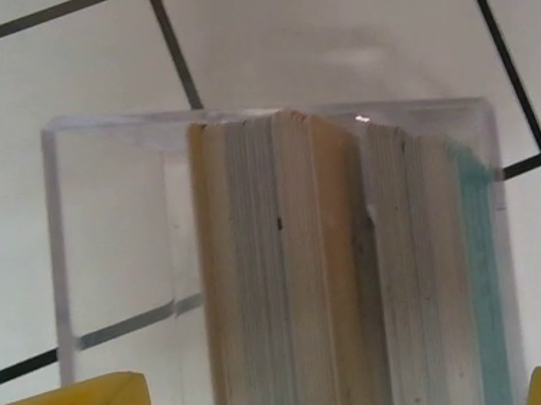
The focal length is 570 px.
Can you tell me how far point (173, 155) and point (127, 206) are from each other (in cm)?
2.1

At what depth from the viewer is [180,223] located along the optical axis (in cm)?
18.0

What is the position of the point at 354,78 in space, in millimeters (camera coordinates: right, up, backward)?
(27, 40, -181)

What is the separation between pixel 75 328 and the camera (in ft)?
0.59

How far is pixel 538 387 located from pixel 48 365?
14.5 cm

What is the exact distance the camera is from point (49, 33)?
7.23 inches

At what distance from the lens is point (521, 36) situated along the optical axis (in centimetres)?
18.0

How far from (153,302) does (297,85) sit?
0.08m

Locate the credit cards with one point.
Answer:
(298, 328)

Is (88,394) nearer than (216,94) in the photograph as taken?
Yes

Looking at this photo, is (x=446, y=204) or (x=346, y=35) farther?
(x=346, y=35)

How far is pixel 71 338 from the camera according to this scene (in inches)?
7.06

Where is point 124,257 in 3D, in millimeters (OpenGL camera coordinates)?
(-44, -17, -180)

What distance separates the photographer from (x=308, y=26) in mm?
182

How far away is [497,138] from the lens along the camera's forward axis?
0.18 meters

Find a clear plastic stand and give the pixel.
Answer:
(127, 227)

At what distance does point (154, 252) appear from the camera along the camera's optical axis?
180 mm

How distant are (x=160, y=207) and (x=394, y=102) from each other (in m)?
0.08

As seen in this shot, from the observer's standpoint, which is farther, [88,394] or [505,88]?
[505,88]
